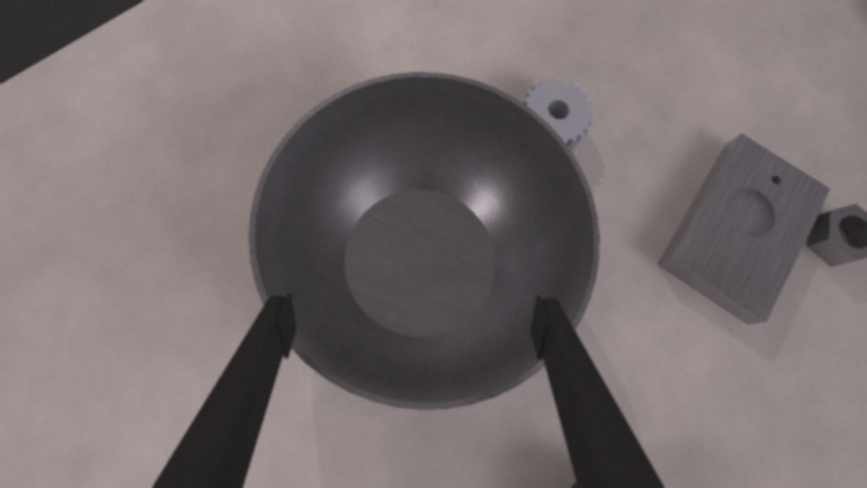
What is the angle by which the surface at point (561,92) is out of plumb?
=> 89 deg
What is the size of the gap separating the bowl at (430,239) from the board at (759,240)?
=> 7.4 cm
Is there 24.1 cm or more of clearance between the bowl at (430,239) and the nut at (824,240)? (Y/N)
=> N
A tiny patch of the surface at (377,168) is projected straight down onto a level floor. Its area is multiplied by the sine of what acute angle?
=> 41 deg
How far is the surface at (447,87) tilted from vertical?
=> 3 deg
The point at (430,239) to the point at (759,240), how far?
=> 19.1 cm
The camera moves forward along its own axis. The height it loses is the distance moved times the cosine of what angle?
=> 16 deg
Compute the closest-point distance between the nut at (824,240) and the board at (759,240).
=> 0.5 cm
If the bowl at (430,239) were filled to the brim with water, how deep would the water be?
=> 6.5 cm
